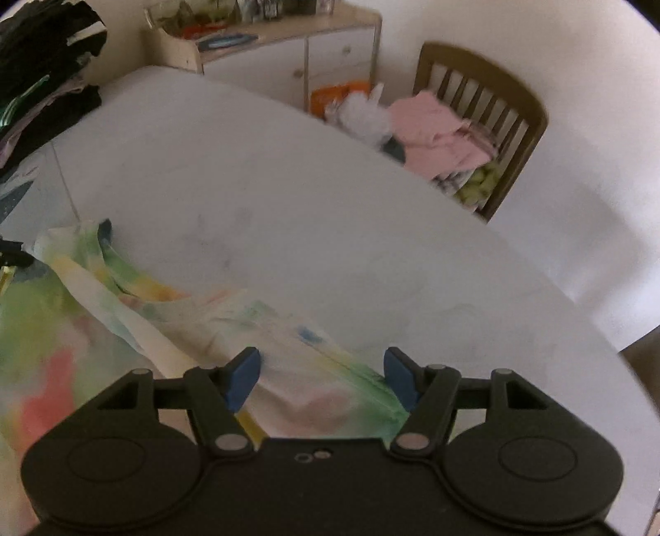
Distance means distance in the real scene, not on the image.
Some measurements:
Can you measure pixel (452, 187) to pixel (287, 410)?
Answer:
about 25.3 inches
In the actual world, pixel (240, 40) is how far from pixel (409, 87)?
Answer:
about 21.6 inches
What's the distance from my viewpoint to pixel (436, 334)?
Answer:
about 8.2 inches
Distance, pixel (383, 260) to pixel (307, 204)?
Answer:
about 3.4 inches
